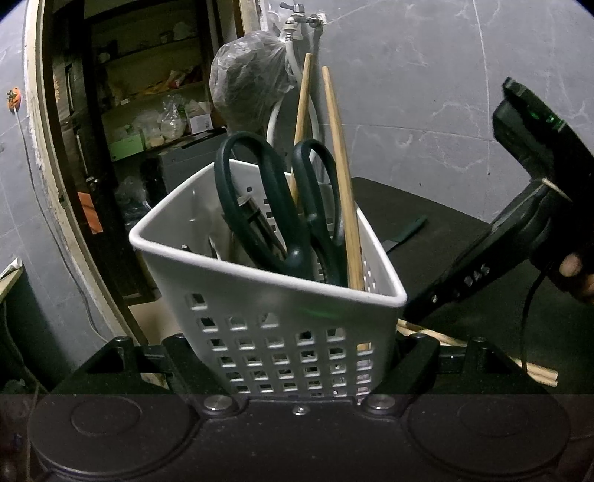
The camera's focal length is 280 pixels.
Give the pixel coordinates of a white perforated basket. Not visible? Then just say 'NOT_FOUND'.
(x=281, y=307)

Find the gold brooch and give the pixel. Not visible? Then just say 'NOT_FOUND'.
NOT_FOUND

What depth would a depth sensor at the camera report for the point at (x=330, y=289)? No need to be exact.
8 cm

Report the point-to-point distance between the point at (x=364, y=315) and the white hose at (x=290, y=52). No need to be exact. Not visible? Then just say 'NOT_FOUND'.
75 cm

